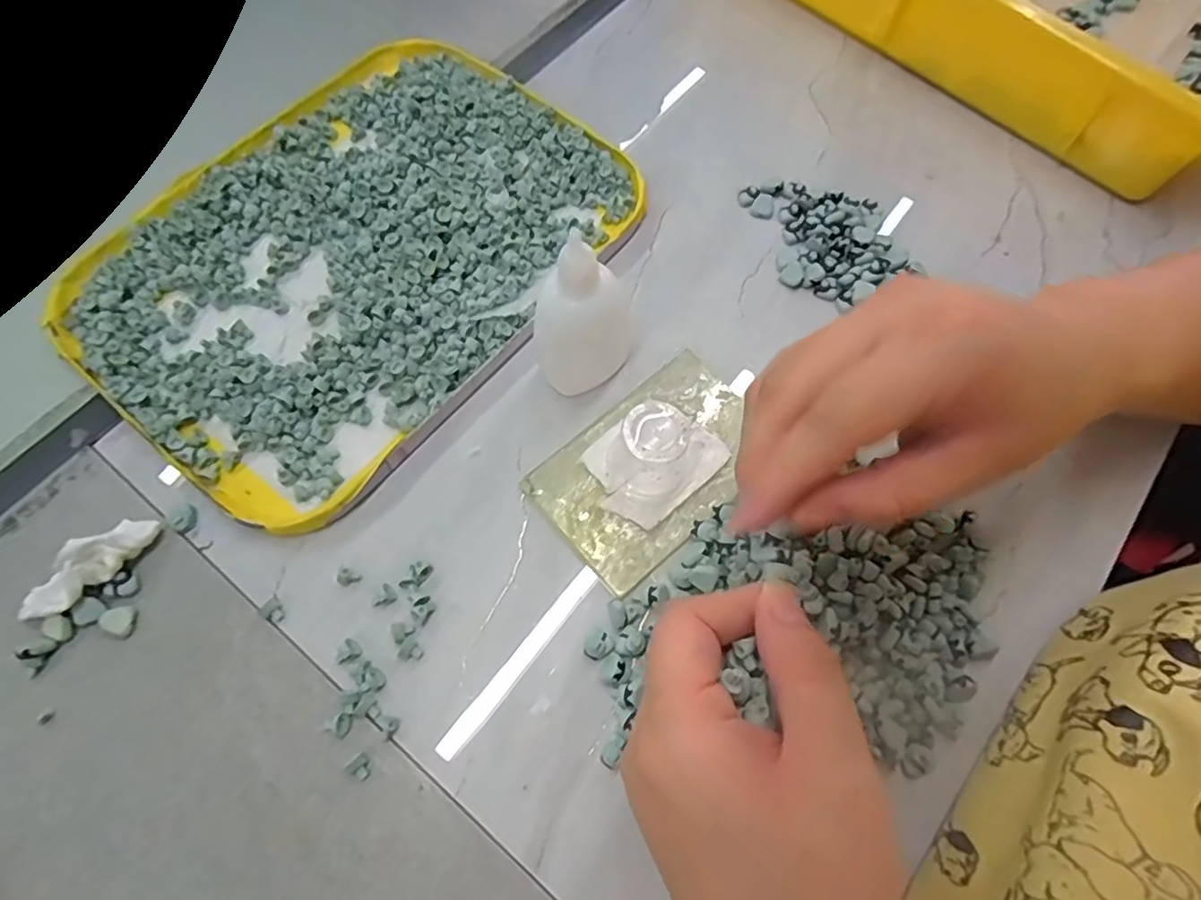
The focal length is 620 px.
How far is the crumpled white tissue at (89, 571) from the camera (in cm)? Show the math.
Endpoints: (17, 617), (157, 520)
True size ≈ 7.1 cm
Apparent size = sqrt((157 - 17)^2 + (617 - 520)^2) = 170 px
Distance from the camera = focal length * true size / apparent size = 620 * 7.1 / 170 = 25.9 cm
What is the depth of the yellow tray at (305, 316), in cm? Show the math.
Endpoints: (148, 443), (518, 83)
True size ≈ 27.1 cm
Apparent size = sqrt((518 - 148)^2 + (443 - 83)^2) = 516 px
Distance from the camera = focal length * true size / apparent size = 620 * 27.1 / 516 = 32.6 cm
